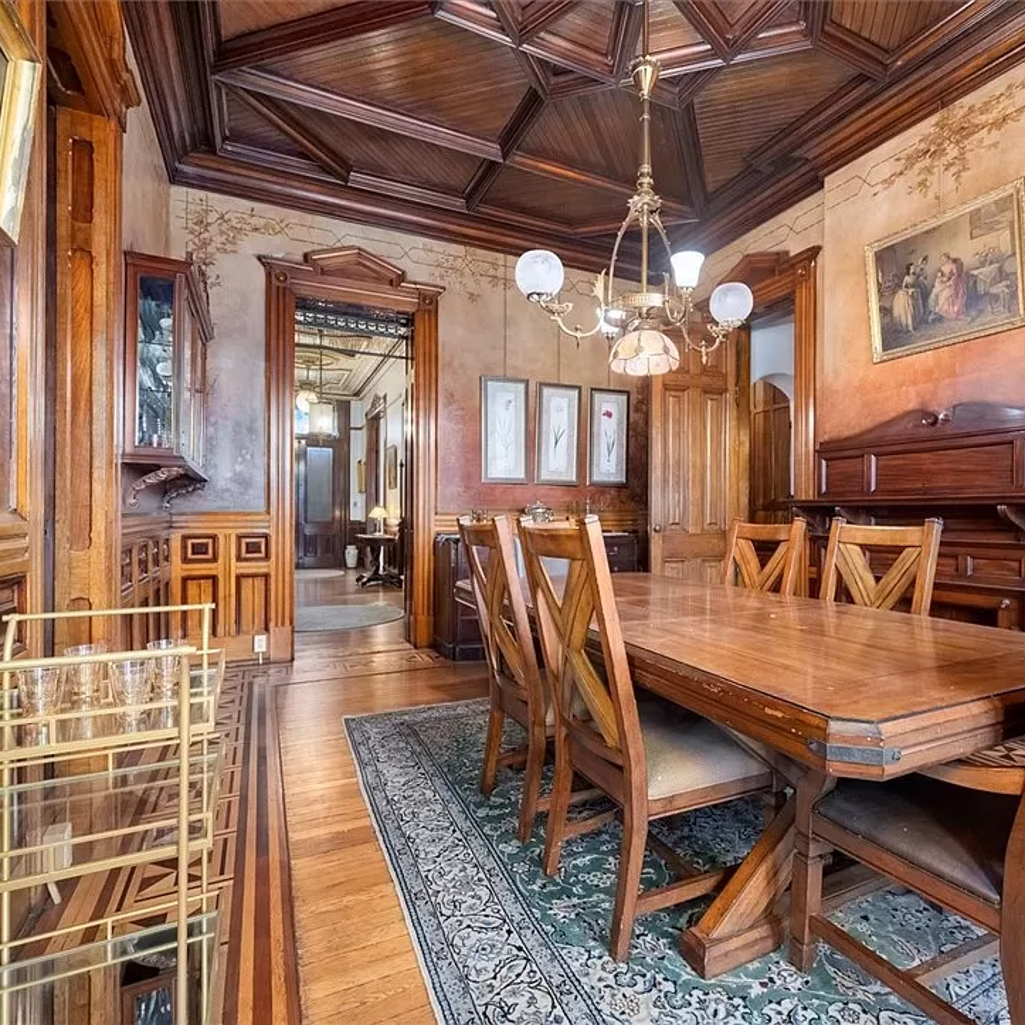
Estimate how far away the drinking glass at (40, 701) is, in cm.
136.8
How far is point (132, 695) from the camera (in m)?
1.53
